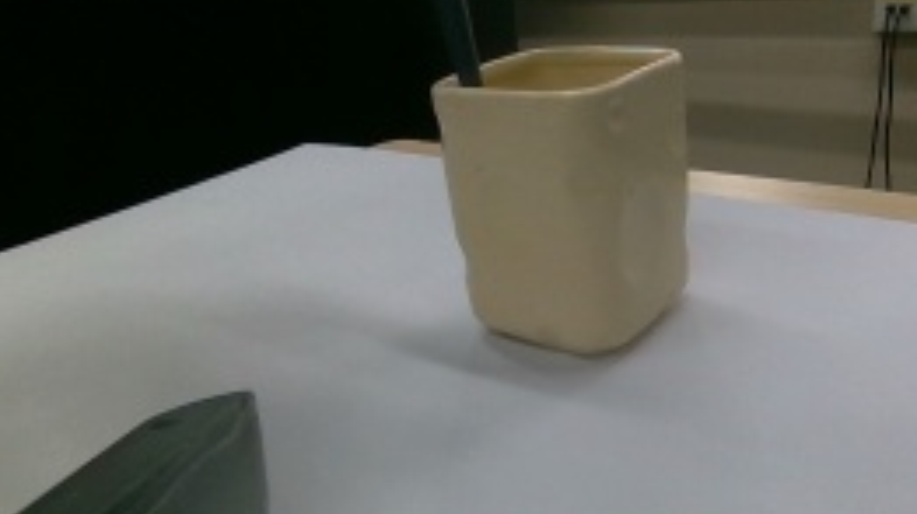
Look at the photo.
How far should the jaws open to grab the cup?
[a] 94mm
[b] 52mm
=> a
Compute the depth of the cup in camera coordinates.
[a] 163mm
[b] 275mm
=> b
